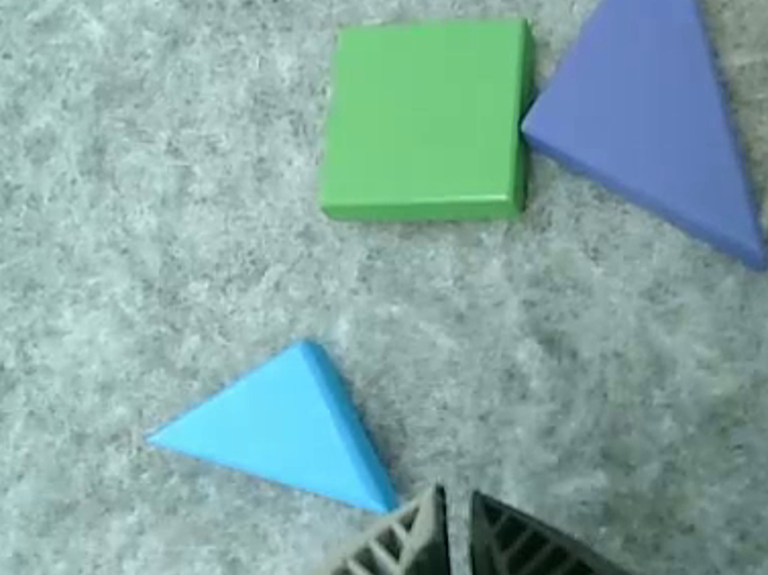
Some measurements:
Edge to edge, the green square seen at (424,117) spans 3.7 cm.
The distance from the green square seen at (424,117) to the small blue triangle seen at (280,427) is 6.2 cm.
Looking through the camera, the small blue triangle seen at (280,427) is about 16.6 cm away.
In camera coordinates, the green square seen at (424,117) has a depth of 17.1 cm.
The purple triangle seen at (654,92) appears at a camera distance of 16.5 cm.
